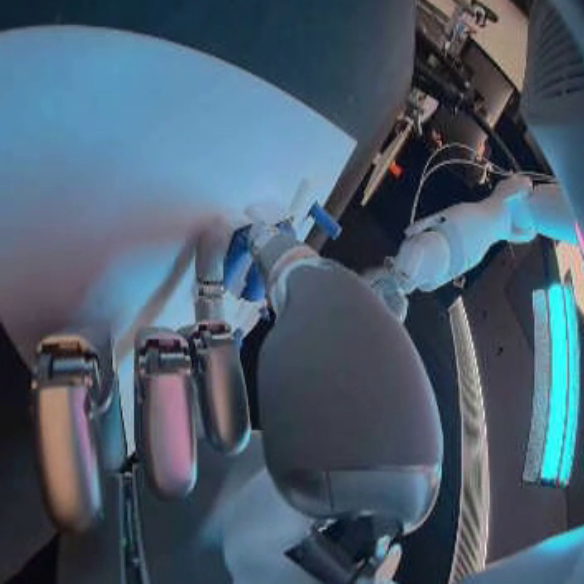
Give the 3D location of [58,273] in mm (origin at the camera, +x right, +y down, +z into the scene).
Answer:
(-80, -6, 49)

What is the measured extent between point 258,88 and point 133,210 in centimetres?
7.4

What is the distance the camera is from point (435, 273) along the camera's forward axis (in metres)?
0.402

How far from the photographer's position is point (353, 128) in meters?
0.260

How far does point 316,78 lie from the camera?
12.7cm

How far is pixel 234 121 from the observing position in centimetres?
9.1

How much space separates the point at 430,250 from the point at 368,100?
0.859 feet

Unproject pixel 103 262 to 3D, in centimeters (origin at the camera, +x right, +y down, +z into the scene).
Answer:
(-7.4, -1.1, 6.7)

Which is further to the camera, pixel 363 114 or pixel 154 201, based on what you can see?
pixel 363 114

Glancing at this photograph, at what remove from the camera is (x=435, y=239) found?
1.318 feet

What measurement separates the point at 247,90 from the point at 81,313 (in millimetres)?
110

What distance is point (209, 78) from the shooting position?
0.066 m

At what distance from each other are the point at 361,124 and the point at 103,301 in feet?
1.128

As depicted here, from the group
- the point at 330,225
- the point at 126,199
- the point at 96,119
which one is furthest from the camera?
the point at 330,225

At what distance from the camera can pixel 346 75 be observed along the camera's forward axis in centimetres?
15.8

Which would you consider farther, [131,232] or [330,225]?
[330,225]

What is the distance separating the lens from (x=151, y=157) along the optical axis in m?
0.064

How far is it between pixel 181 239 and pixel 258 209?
67mm

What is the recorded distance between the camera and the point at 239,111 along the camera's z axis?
8.9 cm

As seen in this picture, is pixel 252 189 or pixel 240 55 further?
pixel 252 189

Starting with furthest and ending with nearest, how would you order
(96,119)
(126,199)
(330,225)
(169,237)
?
(330,225)
(169,237)
(126,199)
(96,119)

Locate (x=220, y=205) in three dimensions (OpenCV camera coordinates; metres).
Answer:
(-0.040, -0.041, 0.121)

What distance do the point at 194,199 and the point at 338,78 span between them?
14.4cm
